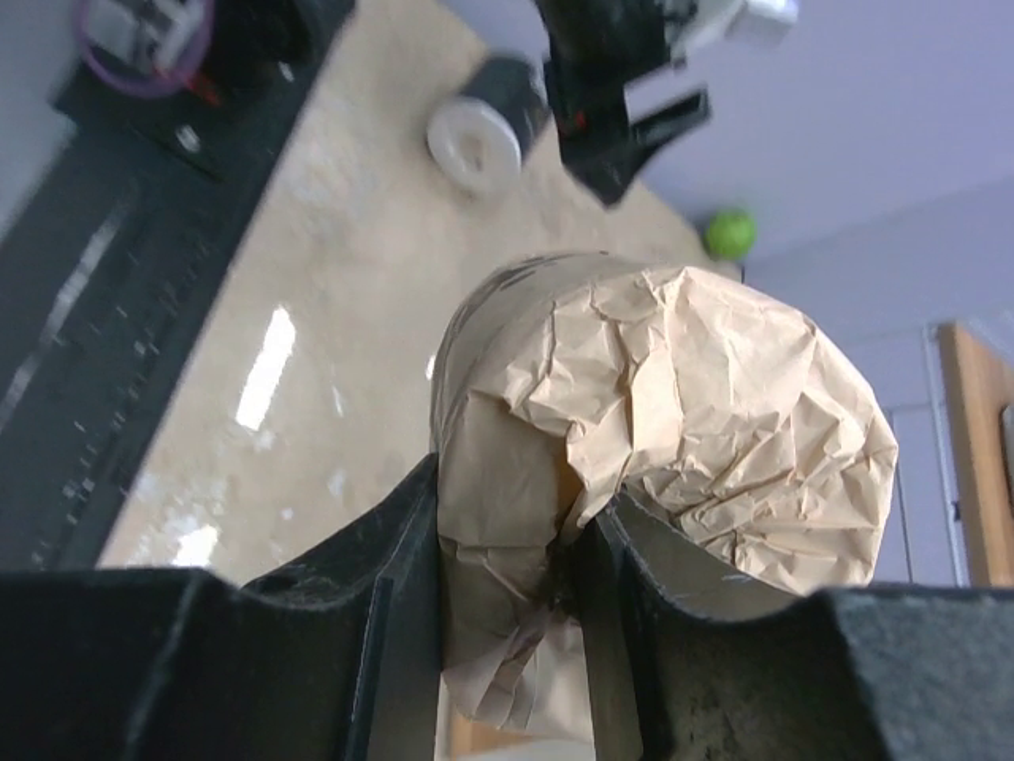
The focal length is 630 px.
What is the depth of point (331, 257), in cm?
55.3
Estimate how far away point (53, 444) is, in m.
0.397
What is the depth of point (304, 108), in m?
0.562
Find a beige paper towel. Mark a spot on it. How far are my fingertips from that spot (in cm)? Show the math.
Where the fingertips would meet: at (513, 465), depth ≈ 14.9 cm
Beige paper towel: at (593, 373), depth ≈ 10.8 cm
Ahead = object depth − fingertip depth = 10.8 − 14.9 = -4.1 cm
Right of the fingertips ≈ 1.4 cm
Down from the fingertips ≈ -2.1 cm
Straight-line distance = √(ahead² + right² + down²) = √((-4.1)² + 1.4² + (-2.1)²) = 4.8 cm
